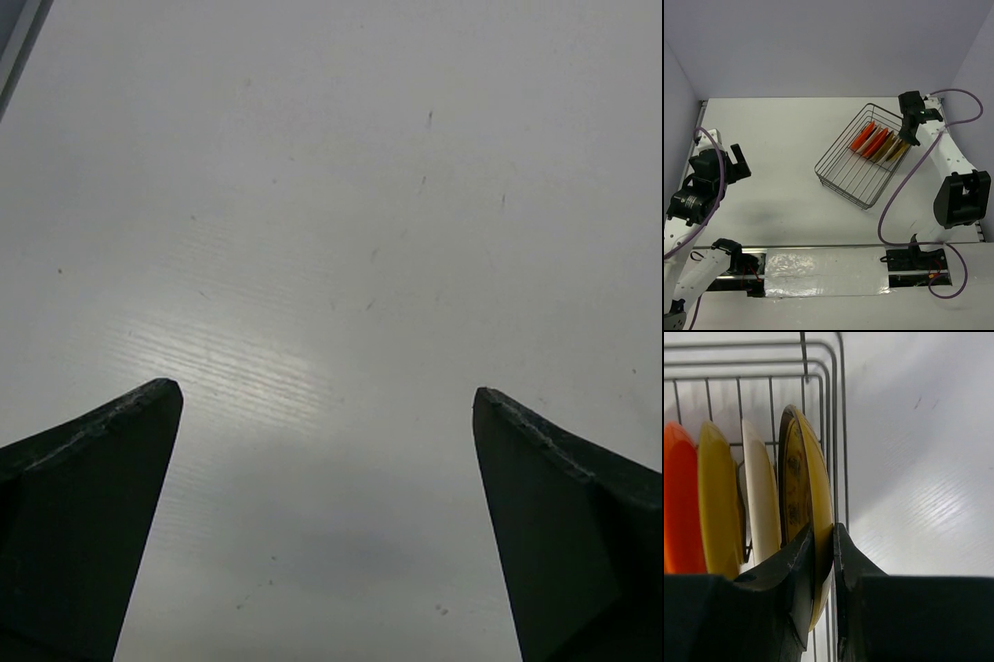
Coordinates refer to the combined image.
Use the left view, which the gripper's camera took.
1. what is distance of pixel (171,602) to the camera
33.6 cm.
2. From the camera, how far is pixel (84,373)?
35.7 cm.
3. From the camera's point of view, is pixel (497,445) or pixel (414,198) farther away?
Pixel (414,198).
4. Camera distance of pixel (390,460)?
36.3 cm.
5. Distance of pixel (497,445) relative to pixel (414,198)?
30.4 cm.
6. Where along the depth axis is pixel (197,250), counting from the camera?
37.8 cm.
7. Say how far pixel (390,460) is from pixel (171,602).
16.6 cm.
